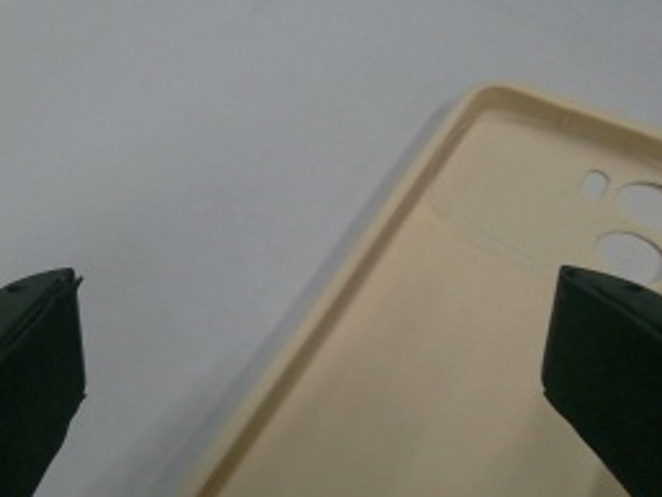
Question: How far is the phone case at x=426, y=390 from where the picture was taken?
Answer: 136 millimetres

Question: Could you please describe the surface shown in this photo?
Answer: It is a plain, pale grey or white surface.

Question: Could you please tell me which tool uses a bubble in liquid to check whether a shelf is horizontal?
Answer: A spirit level

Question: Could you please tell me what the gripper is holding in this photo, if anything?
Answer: Nothing

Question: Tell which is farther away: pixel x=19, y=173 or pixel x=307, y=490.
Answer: pixel x=19, y=173

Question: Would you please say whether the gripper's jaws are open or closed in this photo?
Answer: They are open

